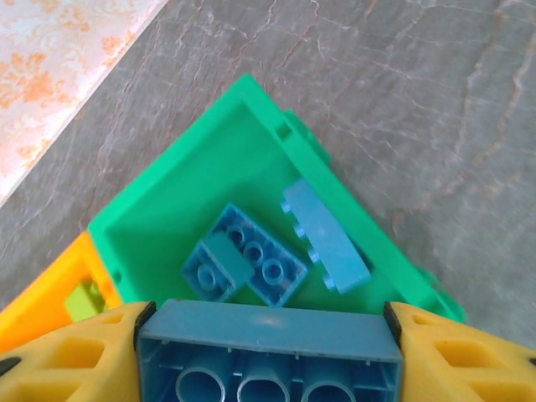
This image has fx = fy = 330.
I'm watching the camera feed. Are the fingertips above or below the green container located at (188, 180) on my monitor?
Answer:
Below
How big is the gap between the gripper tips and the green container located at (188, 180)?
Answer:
About 4.0 inches
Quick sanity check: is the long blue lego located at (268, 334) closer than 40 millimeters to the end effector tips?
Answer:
Yes
